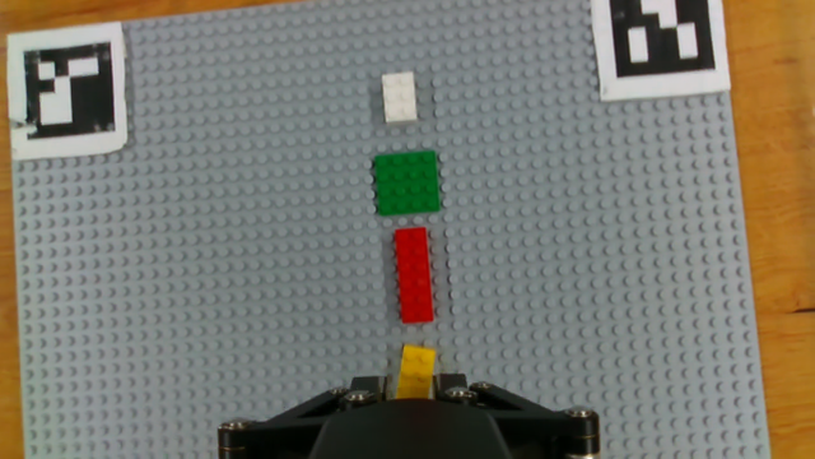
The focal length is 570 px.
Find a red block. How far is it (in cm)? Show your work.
Pixel: (411, 236)
Opposite edges: (410, 229), (417, 322)
Apparent span = √((417 - 410)² + (322 - 229)²) = 93 px
Actual span ≈ 4.6 cm
Depth = focal length · actual span / apparent span = 570 · 4.6 / 93 = 28.2 cm
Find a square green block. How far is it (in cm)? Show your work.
Pixel: (405, 171)
Opposite edges: (404, 153), (409, 213)
Apparent span = √((409 - 404)² + (213 - 153)²) = 60 px
Actual span ≈ 3.1 cm
Depth = focal length · actual span / apparent span = 570 · 3.1 / 60 = 29.4 cm
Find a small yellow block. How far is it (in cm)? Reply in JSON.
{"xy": [417, 356], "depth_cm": 28.9}
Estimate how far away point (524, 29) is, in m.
0.299
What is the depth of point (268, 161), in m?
0.305
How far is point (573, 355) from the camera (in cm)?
28.9
